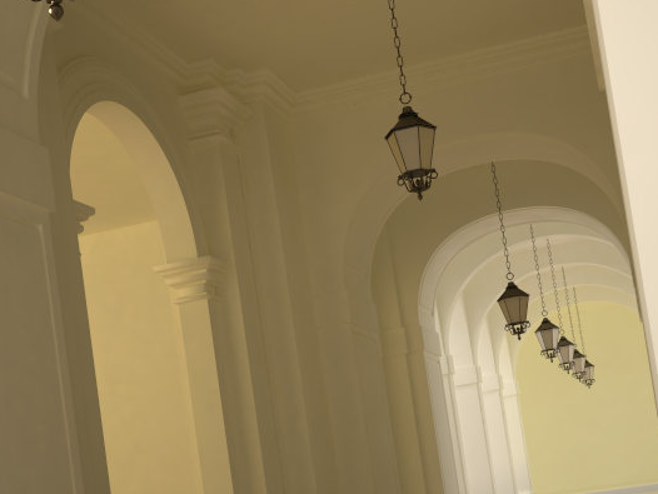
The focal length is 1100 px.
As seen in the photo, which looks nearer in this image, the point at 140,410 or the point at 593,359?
the point at 140,410

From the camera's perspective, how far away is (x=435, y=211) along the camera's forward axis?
1861cm

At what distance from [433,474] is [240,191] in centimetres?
686

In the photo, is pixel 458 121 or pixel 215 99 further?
pixel 458 121

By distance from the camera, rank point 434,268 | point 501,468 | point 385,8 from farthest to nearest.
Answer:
1. point 501,468
2. point 434,268
3. point 385,8

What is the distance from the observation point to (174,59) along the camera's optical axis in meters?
12.9

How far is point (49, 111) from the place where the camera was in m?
9.29

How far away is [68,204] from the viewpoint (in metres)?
9.23

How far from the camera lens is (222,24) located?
12275 millimetres

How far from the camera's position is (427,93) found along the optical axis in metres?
14.2

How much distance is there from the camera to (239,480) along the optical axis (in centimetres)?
1213

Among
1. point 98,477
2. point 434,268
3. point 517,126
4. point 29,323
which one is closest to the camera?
point 29,323

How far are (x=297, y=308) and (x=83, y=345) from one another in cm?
480

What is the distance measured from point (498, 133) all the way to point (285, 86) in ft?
8.93

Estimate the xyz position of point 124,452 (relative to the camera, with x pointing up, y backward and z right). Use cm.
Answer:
(-368, -1956, -367)

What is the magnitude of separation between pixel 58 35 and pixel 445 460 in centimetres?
1059

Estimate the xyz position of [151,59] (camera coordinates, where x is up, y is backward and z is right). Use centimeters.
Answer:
(199, -1242, -190)

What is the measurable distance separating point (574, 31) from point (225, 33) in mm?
4243

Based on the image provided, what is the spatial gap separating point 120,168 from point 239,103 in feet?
13.6

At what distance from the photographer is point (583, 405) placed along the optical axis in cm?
3874

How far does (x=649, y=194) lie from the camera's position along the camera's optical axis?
17.3 inches

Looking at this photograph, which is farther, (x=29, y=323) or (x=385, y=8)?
(x=385, y=8)

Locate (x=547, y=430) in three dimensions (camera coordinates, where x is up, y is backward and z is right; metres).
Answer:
(-6.63, -38.97, 7.92)
